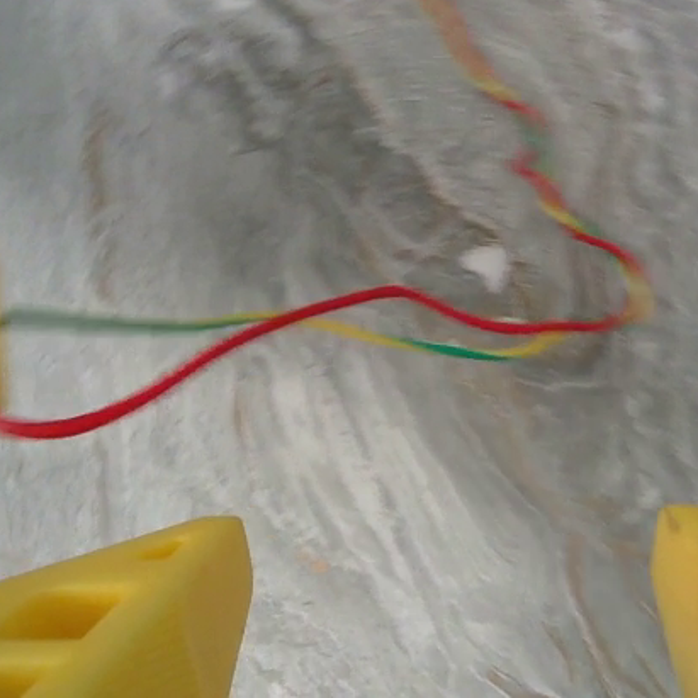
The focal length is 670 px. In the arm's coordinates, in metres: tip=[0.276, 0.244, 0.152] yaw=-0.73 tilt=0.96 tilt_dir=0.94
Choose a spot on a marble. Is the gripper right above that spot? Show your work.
Marble: at (192, 111)
Spot straight below the gripper: (509, 606)
Error right in the picture ≈ -0.142 m
Error up in the picture ≈ 0.225 m
Picture right, in the arm's axes = (cos(yaw), sin(yaw)) = (cos(-0.73), sin(-0.73)) = (0.745, -0.667)
Picture up, in the arm's axes = (-sin(yaw), cos(yaw)) = (0.667, 0.745)
Move = error right × picture right + error up × picture up = -0.142 × (0.745, -0.667) + 0.225 × (0.667, 0.745) = (0.044, 0.262) m
Goal = tip + move = (0.276, 0.244) + (0.044, 0.262) = (0.320, 0.506) m
Distance to move = √(0.044² + 0.262²) = 0.266 m
Lined up (within 0.02 m)? 0.266 ≥ 0.02, so no
